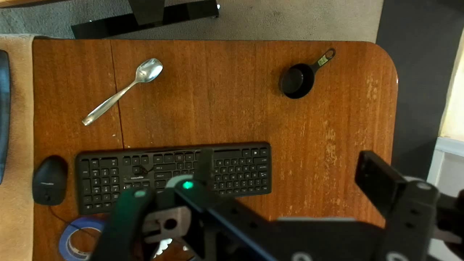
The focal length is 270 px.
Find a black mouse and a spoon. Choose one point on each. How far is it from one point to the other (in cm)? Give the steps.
Black mouse: at (50, 179), depth ~ 54.2 cm
Spoon: at (127, 88), depth ~ 57.1 cm
Offset in the image plane ~ 23.9 cm
Depth offset = 57.1 - 54.2 = 2.9 cm
Total distance = sqrt(offset in the image plane**2 + depth offset**2) = sqrt(23.9**2 + 2.9**2) = 24.1 cm
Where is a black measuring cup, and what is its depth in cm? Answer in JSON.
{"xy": [297, 81], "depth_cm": 67.5}
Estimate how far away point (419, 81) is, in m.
1.678
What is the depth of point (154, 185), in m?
0.614
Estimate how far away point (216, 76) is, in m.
0.622
